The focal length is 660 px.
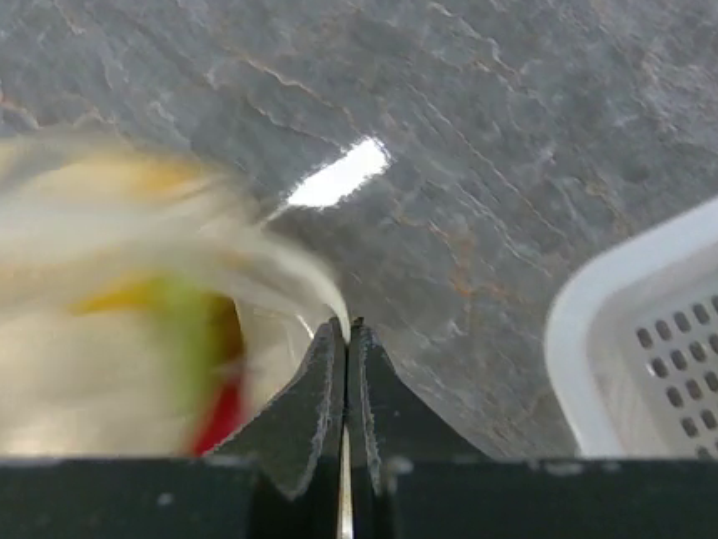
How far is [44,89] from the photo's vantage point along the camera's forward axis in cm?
38.7

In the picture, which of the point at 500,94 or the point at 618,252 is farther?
the point at 500,94

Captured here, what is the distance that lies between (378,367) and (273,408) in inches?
0.95

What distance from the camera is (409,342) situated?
1.142ft

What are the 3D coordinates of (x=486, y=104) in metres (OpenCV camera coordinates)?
(0.066, -0.086, 0.337)

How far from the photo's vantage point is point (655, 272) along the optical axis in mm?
229

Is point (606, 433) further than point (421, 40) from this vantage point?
No

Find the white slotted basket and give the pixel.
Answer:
[648,297]

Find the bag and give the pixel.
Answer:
(274, 344)

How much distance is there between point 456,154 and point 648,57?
106 mm

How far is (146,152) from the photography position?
0.375 m

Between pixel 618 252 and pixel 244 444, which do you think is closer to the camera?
pixel 244 444

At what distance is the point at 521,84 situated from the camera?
33.3cm

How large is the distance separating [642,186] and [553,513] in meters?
0.323

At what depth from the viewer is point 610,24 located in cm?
32.4

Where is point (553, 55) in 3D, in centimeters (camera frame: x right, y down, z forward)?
(9.9, -10.9, 33.0)

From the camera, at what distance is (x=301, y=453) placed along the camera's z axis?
7.9cm

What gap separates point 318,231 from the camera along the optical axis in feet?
1.168

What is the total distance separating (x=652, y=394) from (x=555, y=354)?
0.389ft
